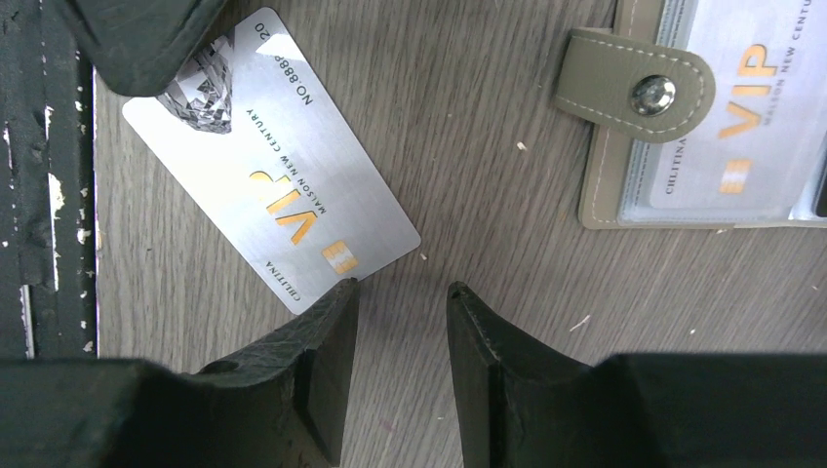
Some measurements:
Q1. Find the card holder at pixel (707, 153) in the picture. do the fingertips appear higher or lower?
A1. Lower

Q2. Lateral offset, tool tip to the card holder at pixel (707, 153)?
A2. Right by 10cm

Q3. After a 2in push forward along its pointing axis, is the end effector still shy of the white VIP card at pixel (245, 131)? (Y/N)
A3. N

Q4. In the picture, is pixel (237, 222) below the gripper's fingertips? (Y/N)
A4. N

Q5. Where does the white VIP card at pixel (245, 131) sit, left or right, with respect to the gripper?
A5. Left

